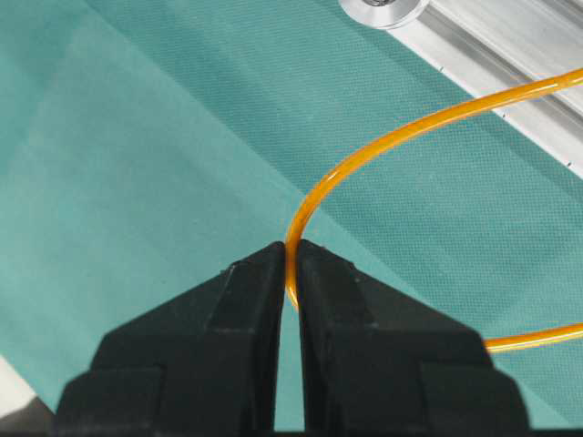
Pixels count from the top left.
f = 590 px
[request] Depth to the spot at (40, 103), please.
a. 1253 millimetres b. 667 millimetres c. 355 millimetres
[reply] c.
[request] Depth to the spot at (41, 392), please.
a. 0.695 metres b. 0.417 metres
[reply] b.
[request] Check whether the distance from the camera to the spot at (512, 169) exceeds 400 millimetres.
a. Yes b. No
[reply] b.
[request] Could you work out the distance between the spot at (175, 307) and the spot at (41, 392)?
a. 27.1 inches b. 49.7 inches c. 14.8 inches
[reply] c.
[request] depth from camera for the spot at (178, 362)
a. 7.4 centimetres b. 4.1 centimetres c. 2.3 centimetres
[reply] a.
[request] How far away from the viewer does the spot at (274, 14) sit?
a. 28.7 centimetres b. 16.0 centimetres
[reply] a.
